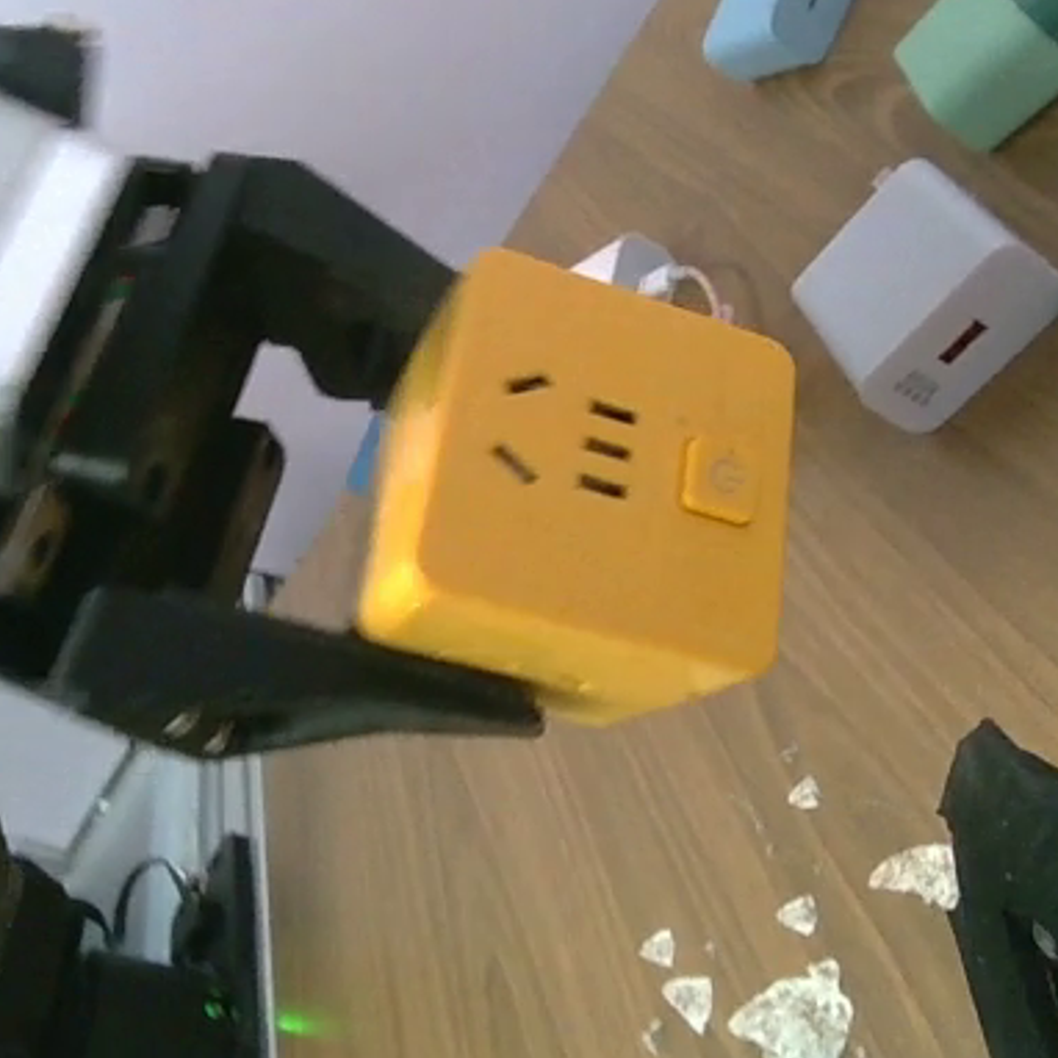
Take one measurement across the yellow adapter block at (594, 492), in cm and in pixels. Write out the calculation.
True span ≈ 6.6 cm
Endpoints: (532, 684), (657, 302)
Span in pixels = √((657 − 532)² + (684 − 302)²) = 402 px
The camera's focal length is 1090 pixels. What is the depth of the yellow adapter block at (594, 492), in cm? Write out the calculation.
Depth = focal length × true span / span in pixels = 1090 × 6.6 / 402 = 17.9 cm
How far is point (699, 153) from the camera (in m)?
0.436
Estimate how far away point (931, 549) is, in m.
0.257
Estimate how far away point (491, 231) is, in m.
0.630
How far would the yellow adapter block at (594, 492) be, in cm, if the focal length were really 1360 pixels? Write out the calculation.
Depth = focal length × true span / span in pixels = 1360 × 6.6 / 402 = 22.3 cm
